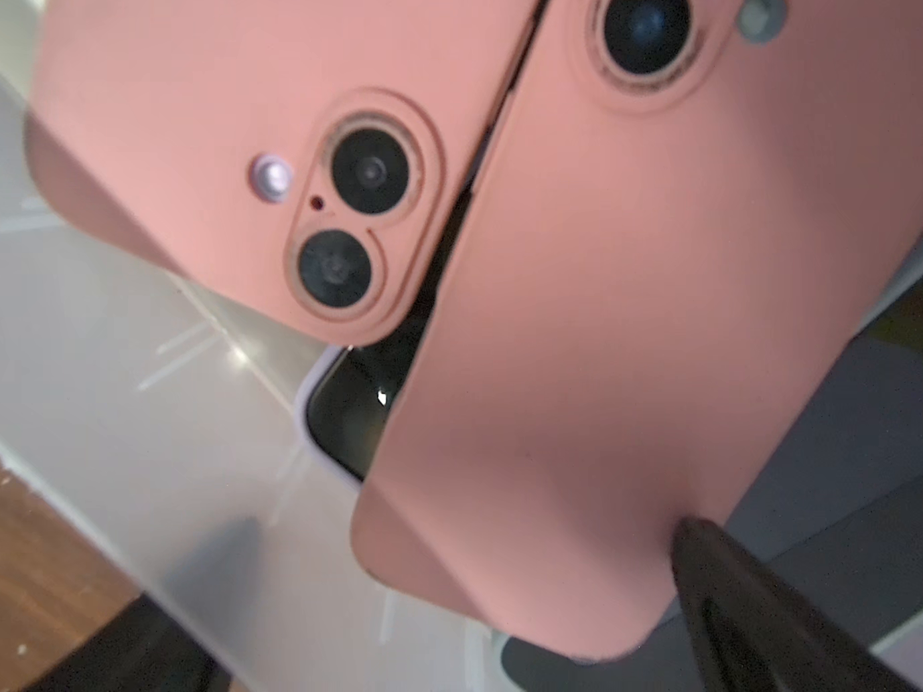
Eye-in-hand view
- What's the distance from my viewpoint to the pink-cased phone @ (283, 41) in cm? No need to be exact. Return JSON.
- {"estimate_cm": 7}
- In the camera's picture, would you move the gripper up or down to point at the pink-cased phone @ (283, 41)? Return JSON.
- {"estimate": "up"}
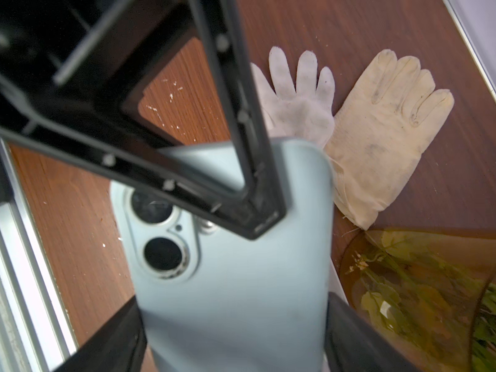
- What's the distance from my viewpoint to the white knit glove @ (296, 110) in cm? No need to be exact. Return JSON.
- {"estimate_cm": 31}
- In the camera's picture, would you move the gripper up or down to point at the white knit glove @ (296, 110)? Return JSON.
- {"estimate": "up"}
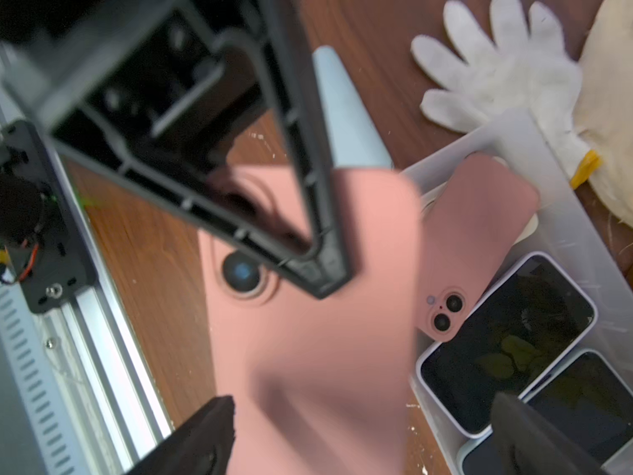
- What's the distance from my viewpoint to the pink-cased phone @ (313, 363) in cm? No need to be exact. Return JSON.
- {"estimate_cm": 10}
